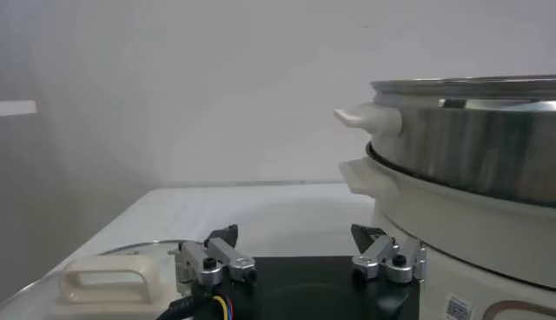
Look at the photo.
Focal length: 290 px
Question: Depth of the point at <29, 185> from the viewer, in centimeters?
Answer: 64.2 centimeters

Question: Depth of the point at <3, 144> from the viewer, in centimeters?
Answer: 61.4 centimeters

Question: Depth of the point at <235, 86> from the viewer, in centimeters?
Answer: 58.7 centimeters

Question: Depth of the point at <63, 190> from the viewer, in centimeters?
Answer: 64.7 centimeters

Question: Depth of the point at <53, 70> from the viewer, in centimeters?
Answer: 57.2 centimeters

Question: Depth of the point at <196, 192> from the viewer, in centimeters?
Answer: 60.7 centimeters

